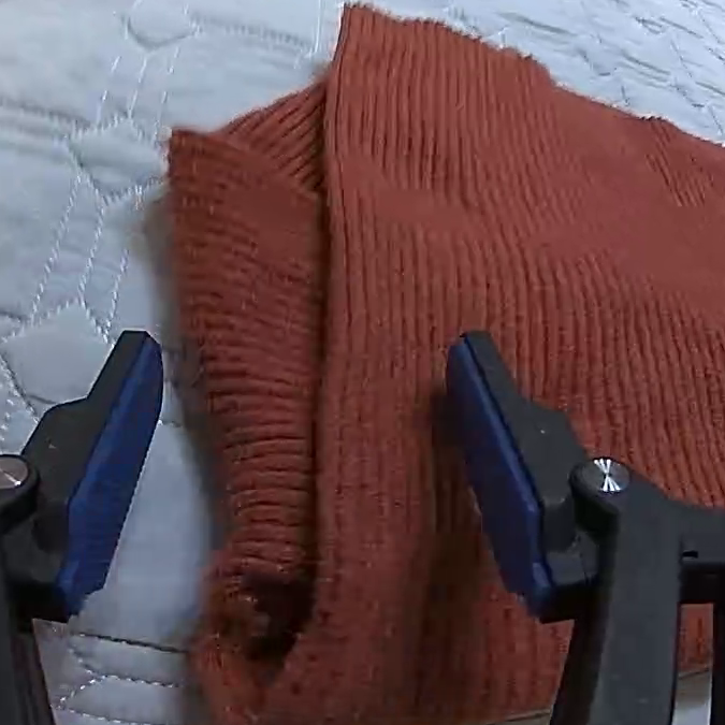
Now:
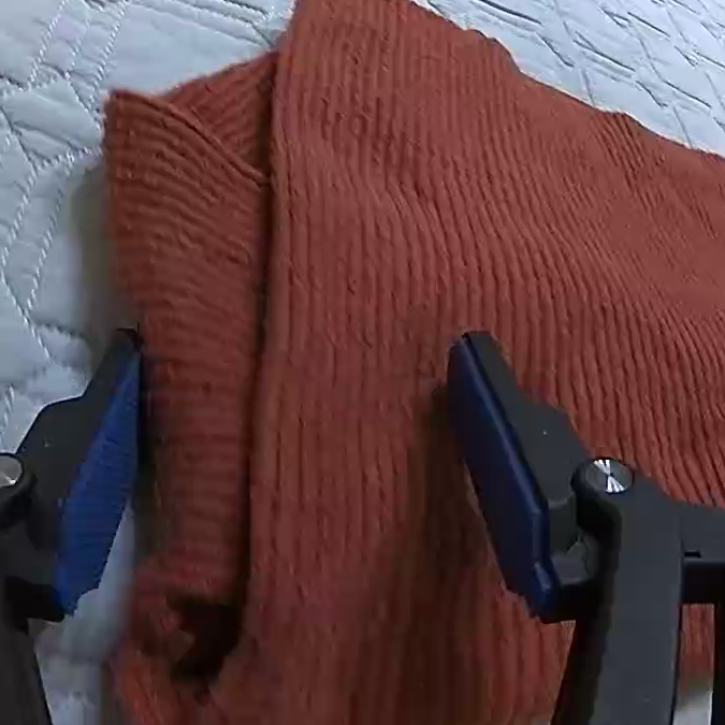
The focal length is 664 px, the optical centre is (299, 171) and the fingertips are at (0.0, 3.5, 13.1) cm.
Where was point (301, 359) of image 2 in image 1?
[360, 363]
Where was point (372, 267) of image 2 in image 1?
[423, 278]
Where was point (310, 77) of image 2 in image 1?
[358, 104]
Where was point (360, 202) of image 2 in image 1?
[410, 218]
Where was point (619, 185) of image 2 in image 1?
[658, 187]
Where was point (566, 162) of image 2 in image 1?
[606, 169]
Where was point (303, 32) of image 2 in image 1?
[348, 62]
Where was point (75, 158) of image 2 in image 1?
[143, 191]
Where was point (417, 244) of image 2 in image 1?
[465, 254]
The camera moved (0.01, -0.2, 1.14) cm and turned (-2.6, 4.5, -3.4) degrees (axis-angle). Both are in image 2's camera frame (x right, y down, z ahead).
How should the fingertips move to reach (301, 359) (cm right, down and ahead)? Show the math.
Match in image 1: (360, 363)
Lens distortion: too large to triangulate
Depth ≈ 11.3 cm
Right of the camera = (x - centre x) × depth / focal length = (301 - 299) × 11.3 / 664 = 0.0 cm
Down from the camera = (y - centre y) × depth / focal length = (359 - 171) × 11.3 / 664 = 3.2 cm
From the fingertips = (right, down, depth) - fingertips = (0.0, 3.2, 11.3) - (0.0, 3.5, 13.1) = (0.0, -0.3, -1.8) cm
Would closing now pinch that exact spot? yes
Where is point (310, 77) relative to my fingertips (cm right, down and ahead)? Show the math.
Match in image 1: (358, 104)
Lens distortion: small
With the camera's turn undone = (358, 104) rotated by (2.6, -4.5, 3.4) degrees = (311, 76)
Parallax in x = 311 - 310 = 1 px, too small to triangulate
Depth ≈ 16.5 cm
Right of the camera = (x - centre x) × depth / focal length = (310 - 299) × 16.5 / 664 = 0.3 cm
Down from the camera = (y - centre y) × depth / focal length = (77 - 171) × 16.5 / 664 = -2.3 cm
From the fingertips = (right, down, depth) - fingertips = (0.3, -2.3, 16.5) - (0.0, 3.5, 13.1) = (0.3, -5.8, 3.4) cm
Would closing now pinch that exact spot? no
